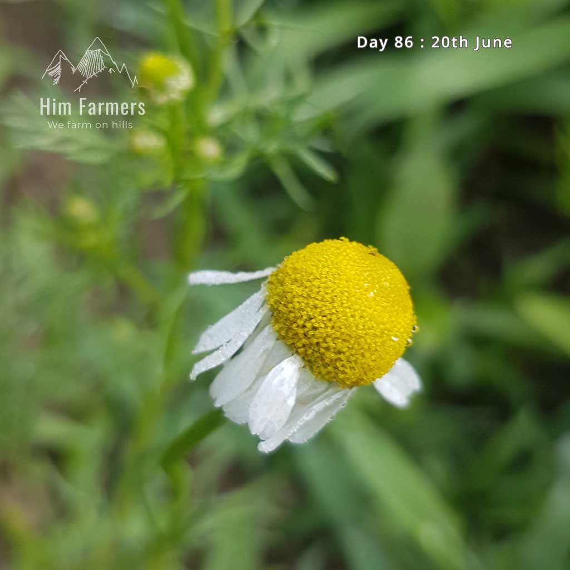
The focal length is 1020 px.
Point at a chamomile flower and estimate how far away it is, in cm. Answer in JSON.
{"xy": [310, 340], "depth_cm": 5.5}
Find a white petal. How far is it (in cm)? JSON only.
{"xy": [305, 416], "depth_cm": 5.5}
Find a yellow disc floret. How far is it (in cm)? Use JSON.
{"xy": [341, 310], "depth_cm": 5.4}
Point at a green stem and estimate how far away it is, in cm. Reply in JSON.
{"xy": [192, 437], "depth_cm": 5.6}
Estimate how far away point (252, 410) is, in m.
0.06
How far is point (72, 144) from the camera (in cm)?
7.4
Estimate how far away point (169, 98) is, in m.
0.07
